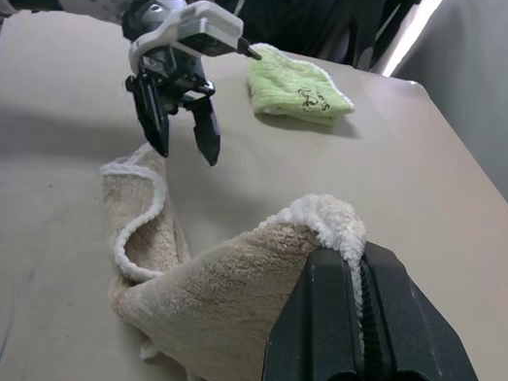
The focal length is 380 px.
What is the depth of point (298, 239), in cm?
10.1
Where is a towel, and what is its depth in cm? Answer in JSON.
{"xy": [287, 86], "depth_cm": 58.9}
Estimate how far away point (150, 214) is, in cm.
34.0
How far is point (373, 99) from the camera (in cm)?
77.2
